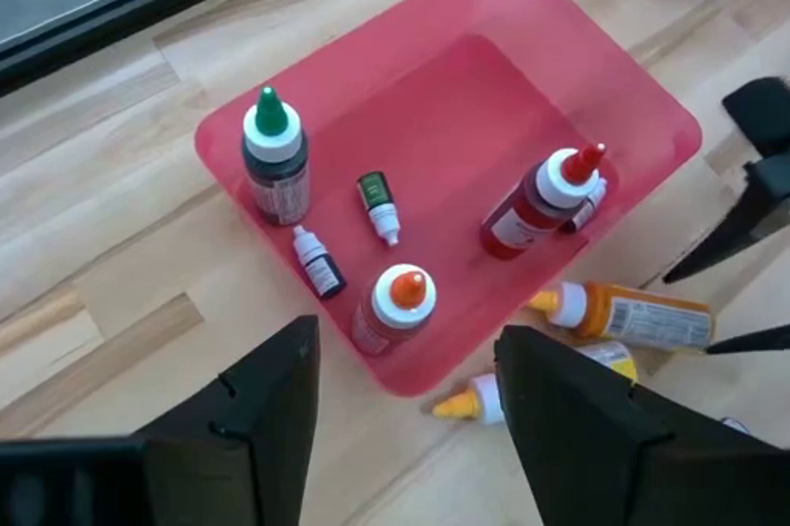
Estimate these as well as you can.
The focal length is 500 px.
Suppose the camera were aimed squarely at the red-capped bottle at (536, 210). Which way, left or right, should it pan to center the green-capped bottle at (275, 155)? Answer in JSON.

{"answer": "left"}

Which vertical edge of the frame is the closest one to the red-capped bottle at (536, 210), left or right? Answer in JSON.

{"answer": "right"}

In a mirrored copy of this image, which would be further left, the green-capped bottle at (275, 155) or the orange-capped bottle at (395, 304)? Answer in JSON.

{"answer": "the orange-capped bottle"}

